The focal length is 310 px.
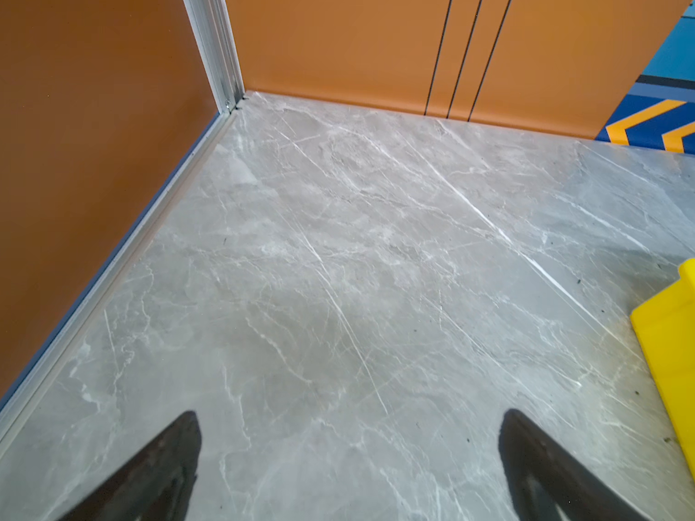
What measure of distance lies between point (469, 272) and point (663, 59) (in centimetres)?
39.7

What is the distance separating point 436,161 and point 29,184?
43.1 centimetres

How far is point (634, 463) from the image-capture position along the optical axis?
23.1cm

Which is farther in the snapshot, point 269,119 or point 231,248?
point 269,119

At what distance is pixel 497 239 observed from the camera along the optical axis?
349 mm

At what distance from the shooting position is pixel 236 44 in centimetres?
48.6

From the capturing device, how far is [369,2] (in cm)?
41.3

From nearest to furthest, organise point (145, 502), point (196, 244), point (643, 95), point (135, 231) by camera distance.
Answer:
point (145, 502) < point (196, 244) < point (135, 231) < point (643, 95)

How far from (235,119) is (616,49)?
0.53 meters

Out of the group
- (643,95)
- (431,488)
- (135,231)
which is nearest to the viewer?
(431,488)

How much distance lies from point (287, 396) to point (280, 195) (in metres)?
0.22

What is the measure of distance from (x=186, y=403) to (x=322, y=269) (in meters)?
0.16

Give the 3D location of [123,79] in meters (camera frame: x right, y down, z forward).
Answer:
(-0.248, -0.189, 0.344)

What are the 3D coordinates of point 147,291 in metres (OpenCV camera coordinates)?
(-0.193, 0.027, 0.304)

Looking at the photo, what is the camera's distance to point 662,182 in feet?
1.33

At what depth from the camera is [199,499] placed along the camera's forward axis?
21.7 centimetres

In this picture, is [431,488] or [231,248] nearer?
[431,488]

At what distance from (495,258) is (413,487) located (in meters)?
0.22

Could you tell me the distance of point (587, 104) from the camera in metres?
0.45

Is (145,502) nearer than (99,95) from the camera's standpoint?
Yes

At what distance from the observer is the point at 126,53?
344 millimetres

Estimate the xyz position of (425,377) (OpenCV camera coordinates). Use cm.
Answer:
(6.7, 9.3, 26.4)

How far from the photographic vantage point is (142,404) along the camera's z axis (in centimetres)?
25.0
